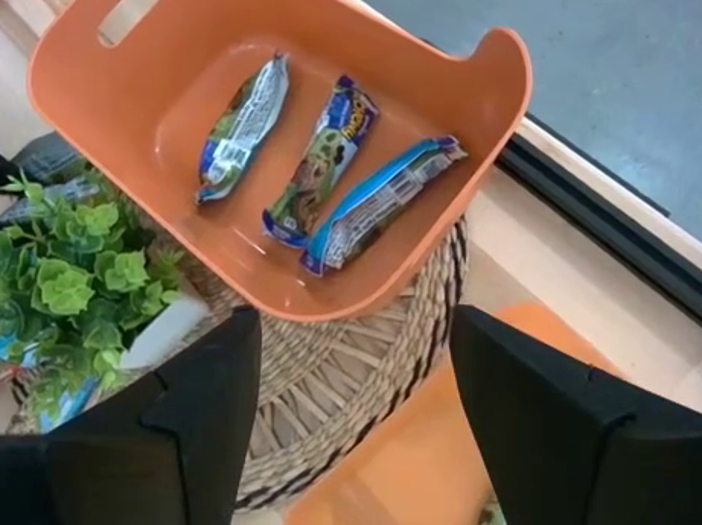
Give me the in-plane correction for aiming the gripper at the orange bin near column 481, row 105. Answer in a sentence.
In the plane at right angles to the fingers, the tool must move to align with the orange bin near column 481, row 105 by 8.4 cm right and 3.2 cm up.
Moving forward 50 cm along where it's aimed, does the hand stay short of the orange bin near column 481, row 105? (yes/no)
No
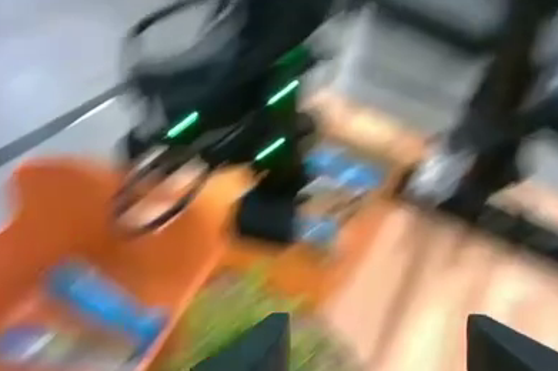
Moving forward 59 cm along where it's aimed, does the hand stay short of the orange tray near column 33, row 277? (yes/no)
No
